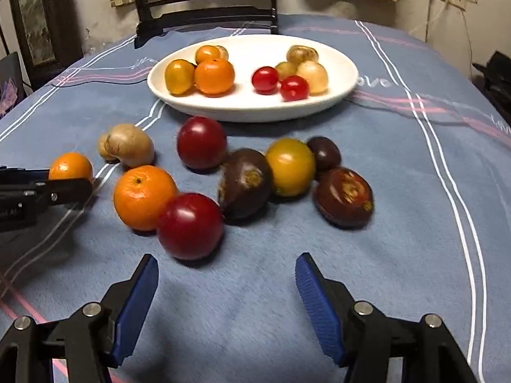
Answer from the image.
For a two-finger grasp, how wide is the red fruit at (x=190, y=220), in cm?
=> Approximately 3.5 cm.
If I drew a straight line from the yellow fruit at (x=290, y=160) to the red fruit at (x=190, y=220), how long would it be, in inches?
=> Approximately 2.8 in.
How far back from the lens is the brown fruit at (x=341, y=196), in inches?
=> Approximately 5.8 in.
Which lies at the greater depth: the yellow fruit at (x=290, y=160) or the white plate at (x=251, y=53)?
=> The white plate.
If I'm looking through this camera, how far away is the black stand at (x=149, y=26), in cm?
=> Approximately 56.0 cm.
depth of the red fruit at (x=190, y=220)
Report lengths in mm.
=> Approximately 130 mm.
